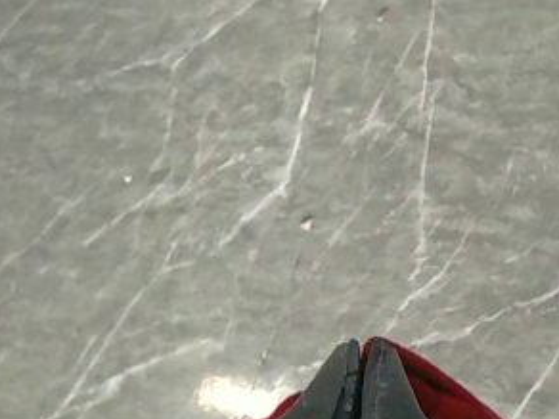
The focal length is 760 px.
- what is distance of the spot at <550, 131> to the camera
- 52.9 cm
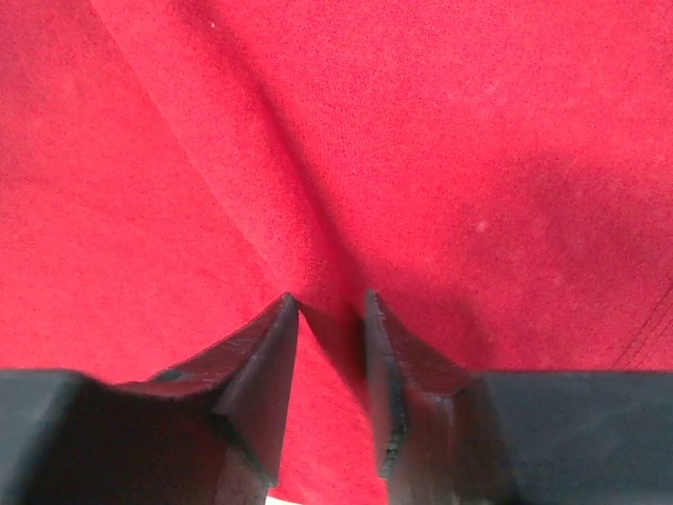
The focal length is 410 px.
- what is distance of the spot at <390, 71> to the camera
- 13.4 cm
